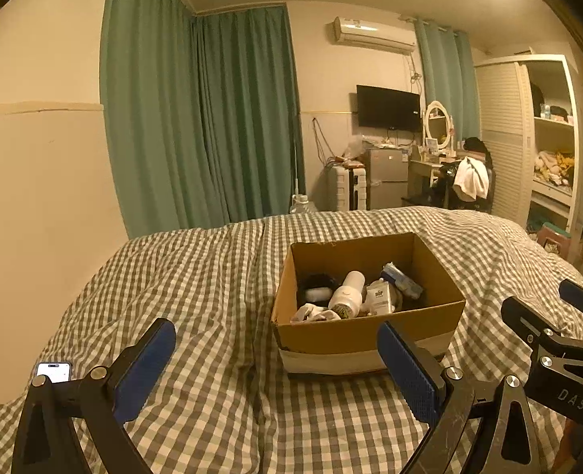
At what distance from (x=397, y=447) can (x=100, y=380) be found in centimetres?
25.8

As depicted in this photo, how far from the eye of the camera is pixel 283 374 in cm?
27.3

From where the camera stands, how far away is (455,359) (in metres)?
0.25

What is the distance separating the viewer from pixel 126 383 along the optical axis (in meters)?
0.06

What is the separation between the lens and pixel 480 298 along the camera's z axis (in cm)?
31.6

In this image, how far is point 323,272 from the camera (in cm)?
40.4

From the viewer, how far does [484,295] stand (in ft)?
1.04

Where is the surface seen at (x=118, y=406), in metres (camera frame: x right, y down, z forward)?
(-0.053, 0.052, 0.048)

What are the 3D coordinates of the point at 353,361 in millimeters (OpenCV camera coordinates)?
(71, 138, 245)

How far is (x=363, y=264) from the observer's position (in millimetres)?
394

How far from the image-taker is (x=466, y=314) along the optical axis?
309 mm

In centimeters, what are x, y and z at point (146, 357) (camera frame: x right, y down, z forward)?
(-5.4, 4.5, 7.3)

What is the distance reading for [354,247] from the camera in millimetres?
386
